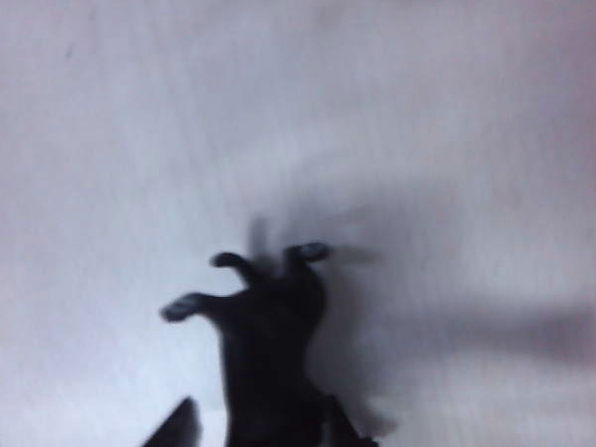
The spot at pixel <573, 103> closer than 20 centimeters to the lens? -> yep
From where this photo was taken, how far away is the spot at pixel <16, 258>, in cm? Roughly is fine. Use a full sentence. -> From where the picture was taken, the spot at pixel <16, 258> is about 12 centimeters away.
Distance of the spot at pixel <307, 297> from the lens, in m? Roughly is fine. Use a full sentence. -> Measured from the camera, the spot at pixel <307, 297> is 0.10 meters away.
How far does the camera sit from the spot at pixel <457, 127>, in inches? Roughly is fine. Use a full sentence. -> Seen from the camera, the spot at pixel <457, 127> lies at a depth of 4 inches.
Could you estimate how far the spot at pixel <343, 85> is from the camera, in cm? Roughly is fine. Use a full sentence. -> The spot at pixel <343, 85> is at a depth of 9 centimeters.
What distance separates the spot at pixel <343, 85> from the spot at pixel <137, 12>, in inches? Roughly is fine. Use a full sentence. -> Between the spot at pixel <343, 85> and the spot at pixel <137, 12>, the distance is 2 inches.
